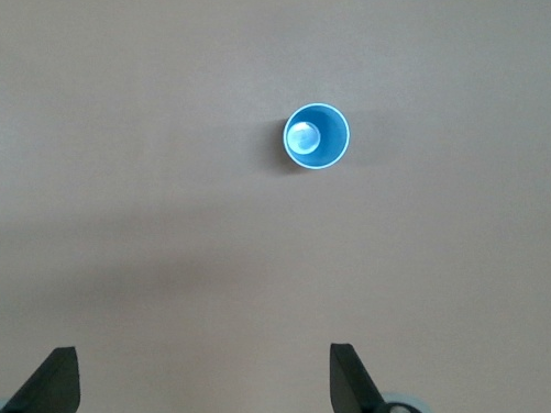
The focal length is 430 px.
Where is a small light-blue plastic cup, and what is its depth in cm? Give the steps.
Location: (316, 132)
Opposite edges: (316, 103), (316, 168)
Span in the image = 168 - 103 = 65 px
True span: about 8.4 cm
Depth = focal length * true span / span in the image = 430 * 8.4 / 65 = 55.6 cm
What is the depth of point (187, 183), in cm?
62.8
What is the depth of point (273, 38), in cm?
60.2
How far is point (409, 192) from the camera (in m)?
0.622
